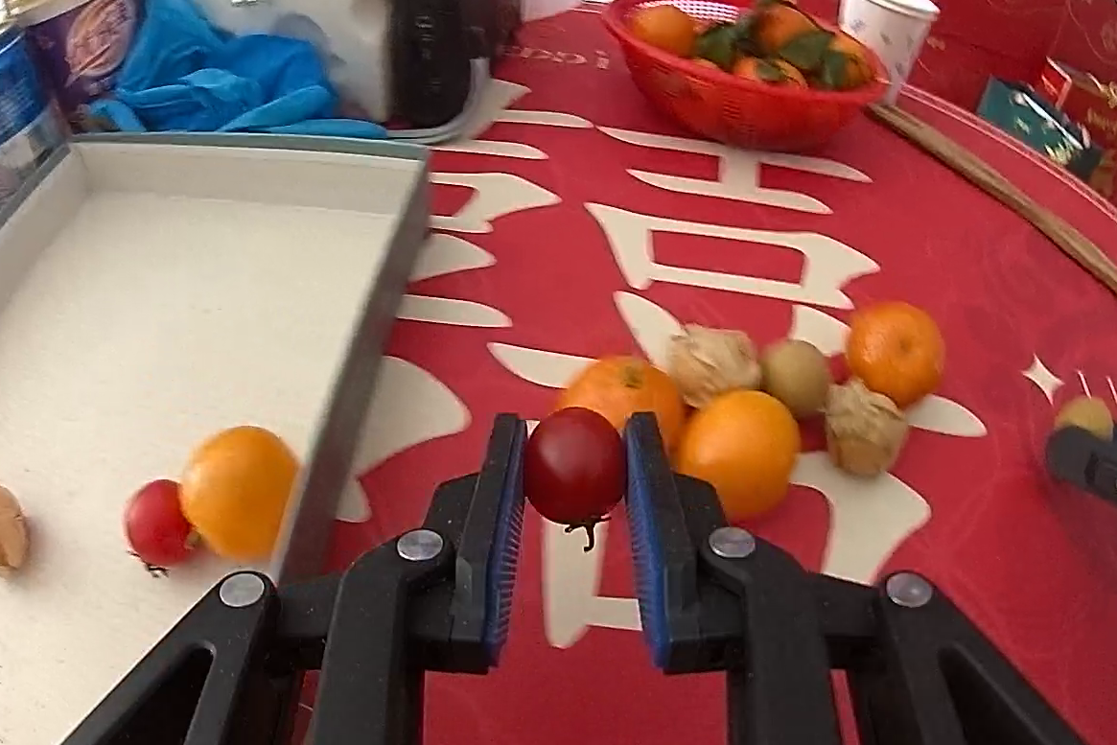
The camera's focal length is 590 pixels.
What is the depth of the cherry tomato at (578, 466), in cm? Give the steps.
Real span ≈ 2.2 cm
Edge pixels: (542, 516), (610, 423)
Span in pixels = √((610 − 542)² + (516 − 423)²) = 115 px
Depth = focal length × real span ÷ span in pixels = 590 × 2.2 ÷ 115 = 11.3 cm
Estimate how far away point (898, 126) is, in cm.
34.0
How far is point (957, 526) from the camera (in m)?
0.154
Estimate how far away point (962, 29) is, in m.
1.078
